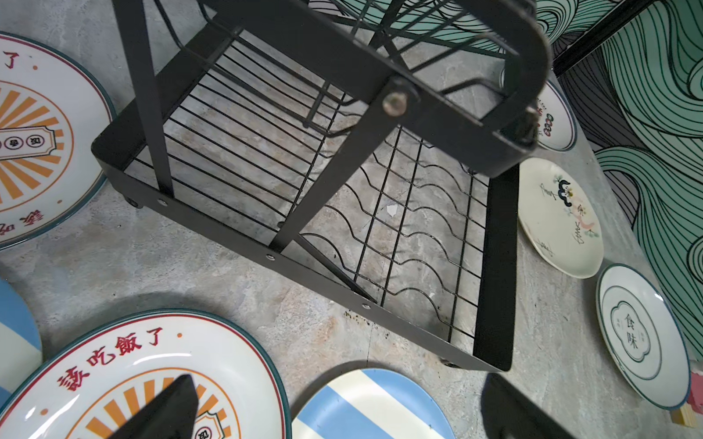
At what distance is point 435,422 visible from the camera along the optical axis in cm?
31.3

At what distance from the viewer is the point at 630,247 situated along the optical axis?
589mm

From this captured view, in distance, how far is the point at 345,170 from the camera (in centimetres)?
13.5

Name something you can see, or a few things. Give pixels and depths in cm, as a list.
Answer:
- flower-outline plate (639, 333): 50.2 cm

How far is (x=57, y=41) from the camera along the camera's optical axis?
29.3 centimetres

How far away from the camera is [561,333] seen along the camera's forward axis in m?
0.440

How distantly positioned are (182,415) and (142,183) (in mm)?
191

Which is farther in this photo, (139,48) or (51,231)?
(51,231)

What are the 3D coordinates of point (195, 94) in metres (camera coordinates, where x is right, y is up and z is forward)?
(-0.178, 0.133, 0.329)

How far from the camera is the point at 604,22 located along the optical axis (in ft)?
2.222

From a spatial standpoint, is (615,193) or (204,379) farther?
(615,193)

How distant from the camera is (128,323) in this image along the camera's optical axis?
0.735 ft

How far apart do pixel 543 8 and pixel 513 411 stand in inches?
31.01

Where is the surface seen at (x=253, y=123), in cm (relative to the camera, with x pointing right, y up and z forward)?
(-11.7, 10.6, 34.5)

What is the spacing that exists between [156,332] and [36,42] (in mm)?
277

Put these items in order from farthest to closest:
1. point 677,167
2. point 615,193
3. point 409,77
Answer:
point 615,193 > point 677,167 > point 409,77

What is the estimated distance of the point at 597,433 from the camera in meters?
0.406

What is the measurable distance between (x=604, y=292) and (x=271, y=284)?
52.7 cm
